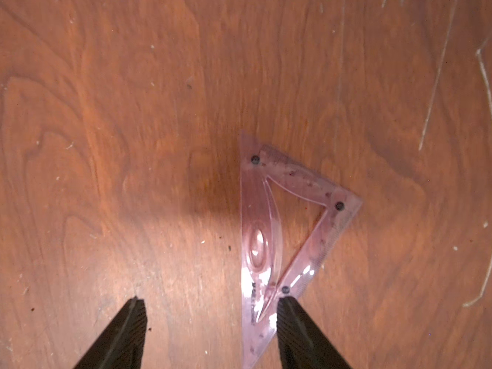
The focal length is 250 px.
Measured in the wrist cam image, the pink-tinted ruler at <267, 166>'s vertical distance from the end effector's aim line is 3.6 cm up.
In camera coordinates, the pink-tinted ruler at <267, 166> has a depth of 12.3 cm.
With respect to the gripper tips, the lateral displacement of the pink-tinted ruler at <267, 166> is 2.5 cm to the right.
